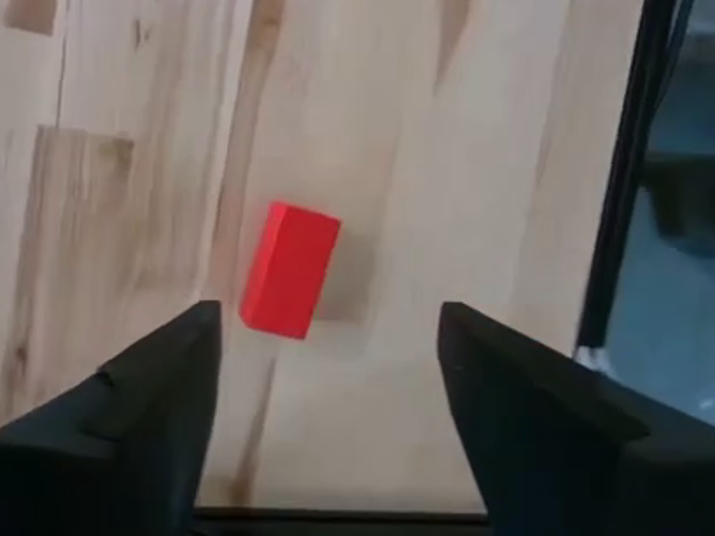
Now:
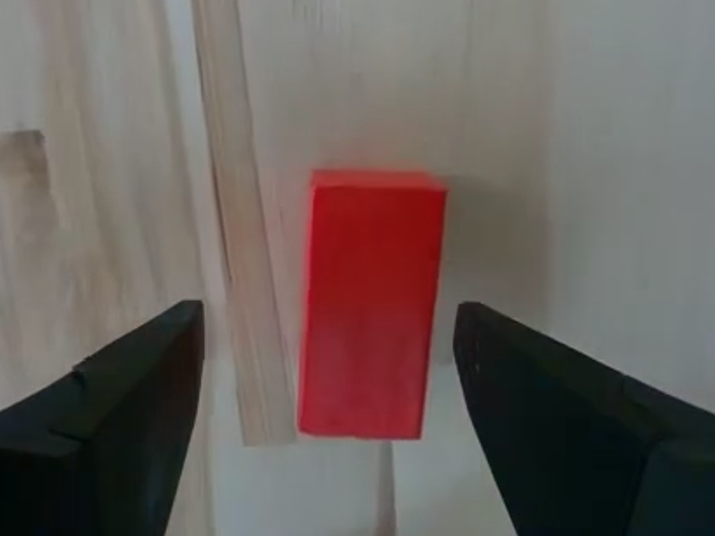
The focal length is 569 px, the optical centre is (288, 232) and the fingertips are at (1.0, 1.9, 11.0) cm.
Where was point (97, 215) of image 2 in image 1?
[150, 196]
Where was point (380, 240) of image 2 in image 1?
[307, 239]
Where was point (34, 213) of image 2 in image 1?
[114, 187]
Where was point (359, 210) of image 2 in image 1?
[297, 226]
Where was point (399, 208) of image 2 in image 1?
[316, 229]
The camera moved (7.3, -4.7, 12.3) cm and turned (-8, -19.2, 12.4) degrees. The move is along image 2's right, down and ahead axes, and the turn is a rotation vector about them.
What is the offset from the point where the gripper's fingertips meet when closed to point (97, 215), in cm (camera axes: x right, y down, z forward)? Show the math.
In image 1: (150, 196)
Lens distortion: small
Corrected for the turn = (150, 196) rotated by (8, 19.2, -12.4) degrees = (329, 127)
Disparity in x = 329 - 97 = 232 px
Pixels from centre = 329 - 288 = 41 px
Depth = (focal length × move right - pixels from centre × move ahead) / disparity = (569 × 7.3 - 41 × 12.3) / 232 = (4153.7 - 504.3) / 232 = 3649.4 / 232 = 15.7 cm
Right of the camera = (x - centre x) × depth / focal length = (97 - 288) × 15.7 / 569 = -5.3 cm
Down from the camera = (y - centre y) × depth / focal length = (215 - 232) × 15.7 / 569 = -0.5 cm
Offset = (right, down, depth) - fingertips = (-5.3, -0.5, 15.7) - (1.0, 1.9, 11.0) = (-6.3, -2.4, 4.7) cm
If I closed now, would that point be between the fingertips? no
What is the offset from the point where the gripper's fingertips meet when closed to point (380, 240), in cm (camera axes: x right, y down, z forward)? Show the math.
In image 1: (307, 239)
Lens distortion: small
Corrected for the turn = (307, 239) rotated by (8, 19.2, -12.4) degrees = (500, 130)
Disparity in x = 500 - 380 = 120 px
Pixels from centre = 500 - 288 = 212 px
Depth = (focal length × move right - pixels from centre × move ahead) / disparity = (569 × 7.3 - 212 × 12.3) / 120 = (4153.7 - 2607.6) / 120 = 1546.1 / 120 = 12.9 cm
Right of the camera = (x - centre x) × depth / focal length = (380 - 288) × 12.9 / 569 = 2.1 cm
Down from the camera = (y - centre y) × depth / focal length = (240 - 232) × 12.9 / 569 = 0.2 cm
Offset = (right, down, depth) - fingertips = (2.1, 0.2, 12.9) - (1.0, 1.9, 11.0) = (1.1, -1.7, 1.9) cm
If I closed now, would that point be between the fingertips? no
